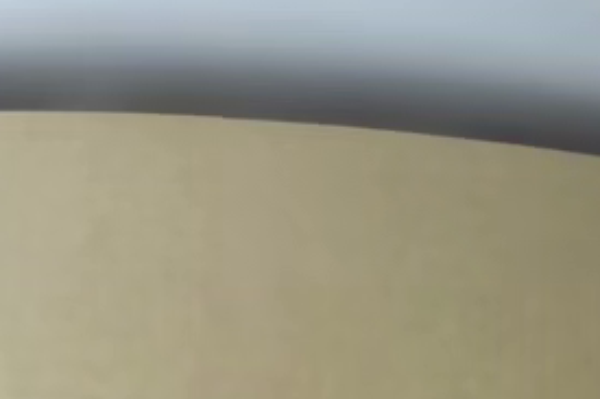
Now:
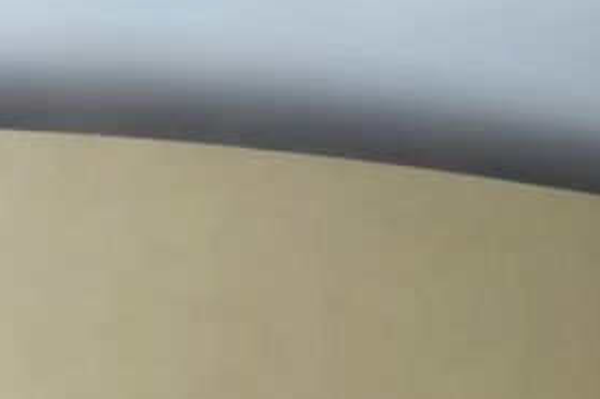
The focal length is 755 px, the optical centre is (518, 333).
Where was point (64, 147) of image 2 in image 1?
[25, 126]
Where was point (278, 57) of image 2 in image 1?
[244, 27]
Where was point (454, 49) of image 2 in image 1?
[424, 12]
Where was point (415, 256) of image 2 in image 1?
[381, 223]
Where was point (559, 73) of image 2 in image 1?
[533, 33]
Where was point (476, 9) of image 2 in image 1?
out of view
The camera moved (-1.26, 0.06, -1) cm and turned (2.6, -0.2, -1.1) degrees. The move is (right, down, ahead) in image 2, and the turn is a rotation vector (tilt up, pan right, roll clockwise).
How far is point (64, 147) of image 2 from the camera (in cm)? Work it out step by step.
Match in image 1: (25, 126)
Lens distortion: too large to triangulate
Estimated depth ≈ 31.2 cm
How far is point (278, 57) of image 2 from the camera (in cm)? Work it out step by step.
Match in image 1: (244, 27)
Lens distortion: too large to triangulate
Estimated depth ≈ 43.8 cm
